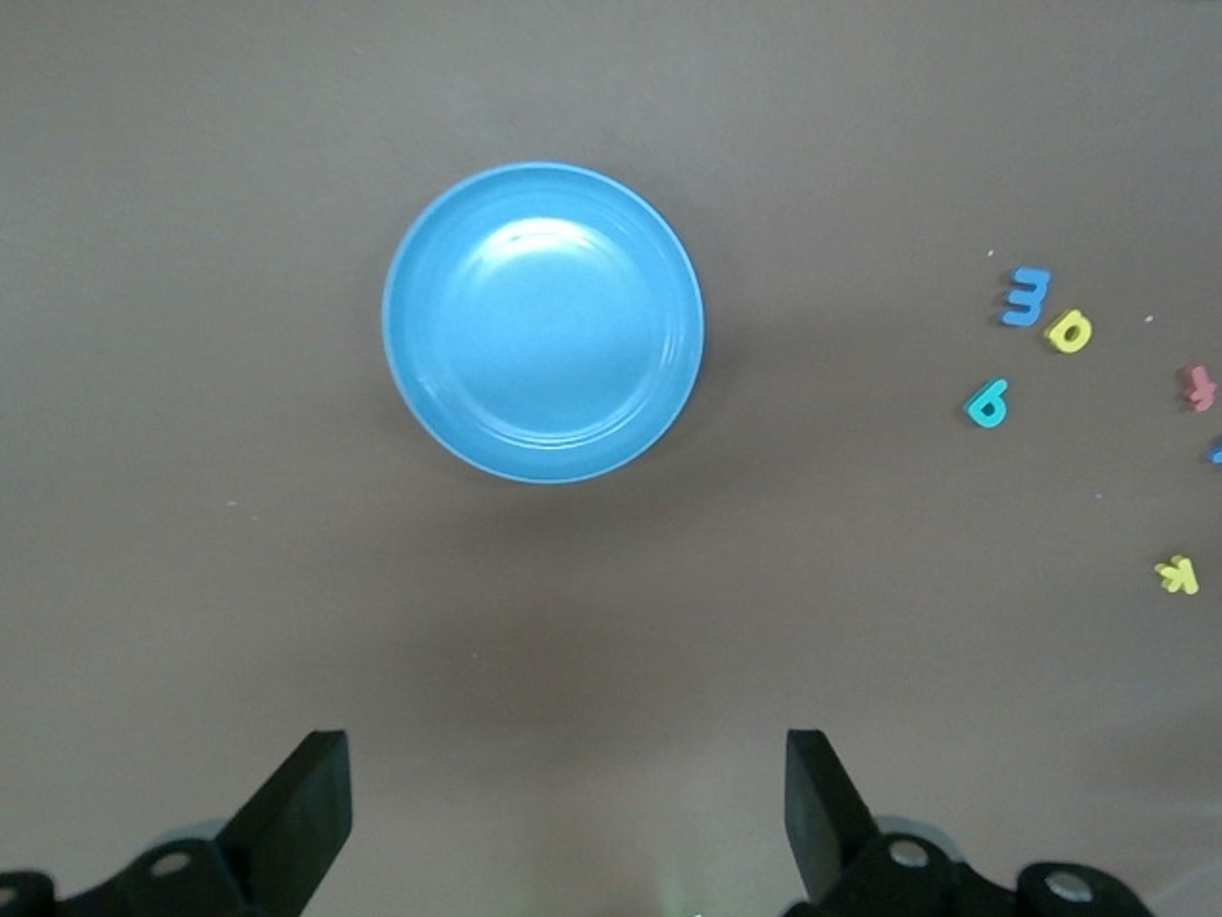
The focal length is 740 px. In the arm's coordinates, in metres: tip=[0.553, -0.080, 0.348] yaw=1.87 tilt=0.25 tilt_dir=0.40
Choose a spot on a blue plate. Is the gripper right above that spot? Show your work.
Blue plate: at (545, 316)
Spot straight below the gripper: (585, 389)
Error right in the picture ≈ -0.024 m
Error up in the picture ≈ 0.048 m
Picture right, in the arm's axes = (cos(yaw), sin(yaw)) = (cos(1.87), sin(1.87)) = (-0.295, 0.956)
Picture up, in the arm's axes = (-sin(yaw), cos(yaw)) = (-0.956, -0.295)
Move = error right * picture right + error up * picture up = -0.024 * (-0.295, 0.956) + 0.048 * (-0.956, -0.295) = (-0.039, -0.037) m
New position = tip + move = (0.553, -0.080) + (-0.039, -0.037) = (0.514, -0.117) m
Distance to move = sqrt((-0.039)^2 + (-0.037)^2) = 0.054 m
Lined up (within 0.02 m)? 0.054 >= 0.02, so no
